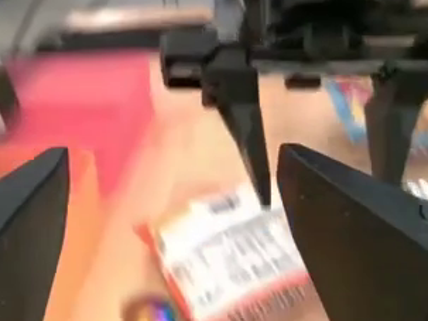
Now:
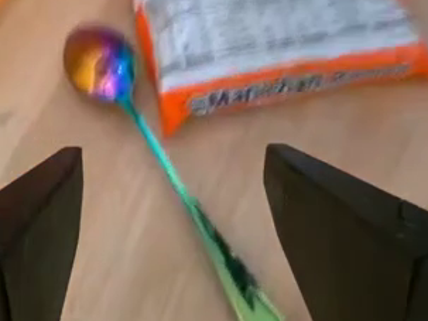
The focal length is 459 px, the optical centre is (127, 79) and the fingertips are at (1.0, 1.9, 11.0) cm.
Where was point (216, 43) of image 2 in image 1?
[224, 280]
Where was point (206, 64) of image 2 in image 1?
[221, 295]
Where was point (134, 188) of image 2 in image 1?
out of view
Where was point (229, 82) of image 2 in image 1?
[240, 305]
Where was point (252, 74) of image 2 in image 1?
[254, 293]
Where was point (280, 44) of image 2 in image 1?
[264, 273]
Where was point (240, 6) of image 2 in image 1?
[231, 253]
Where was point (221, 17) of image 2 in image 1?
[221, 263]
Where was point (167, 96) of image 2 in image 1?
out of view
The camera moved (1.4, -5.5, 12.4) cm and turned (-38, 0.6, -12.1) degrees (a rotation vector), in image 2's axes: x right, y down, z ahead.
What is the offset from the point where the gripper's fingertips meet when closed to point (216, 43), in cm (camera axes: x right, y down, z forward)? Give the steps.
Same point in image 1: (224, 280)
Lens distortion: small
With the camera's turn undone = (224, 280) rotated by (38, -0.6, 12.1) degrees = (203, -22)
Shift in y = -22 − 43 = -65 px
Pixels from centre = -22 − 79 = -101 px
Depth = (focal length × move down − pixels from centre × move ahead) / shift = (459 × (-5.5) − (-101) × 12.4) / (-65) = (-2524.5 − (-1252.4)) / (-65) = -1272.1 / (-65) = 19.6 cm
Right of the camera = (x − centre x) × depth / focal length = (216 − 127) × 19.6 / 459 = 3.8 cm
Down from the camera = (y − centre y) × depth / focal length = (43 − 79) × 19.6 / 459 = -1.5 cm
From the fingertips = (right, down, depth) − fingertips = (3.8, -1.5, 19.6) − (1.0, 1.9, 11.0) = (2.8, -3.4, 8.6) cm
Between the fingers? no
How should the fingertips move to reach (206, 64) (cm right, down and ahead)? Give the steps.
Same point in image 1: (221, 295)
Lens distortion: small
With the camera's turn undone = (221, 295) rotated by (38, -0.6, 12.1) degrees = (196, -10)
Shift in y = -10 − 64 = -74 px
Pixels from centre = -10 − 79 = -89 px
Depth = (focal length × move down − pixels from centre × move ahead) / shift = (459 × (-5.5) − (-89) × 12.4) / (-74) = (-2524.5 − (-1103.6)) / (-74) = -1420.9 / (-74) = 19.2 cm
Right of the camera = (x − centre x) × depth / focal length = (206 − 127) × 19.2 / 459 = 3.3 cm
Down from the camera = (y − centre y) × depth / focal length = (64 − 79) × 19.2 / 459 = -0.6 cm
From the fingertips = (right, down, depth) − fingertips = (3.3, -0.6, 19.2) − (1.0, 1.9, 11.0) = (2.3, -2.5, 8.2) cm
Between the fingers? no
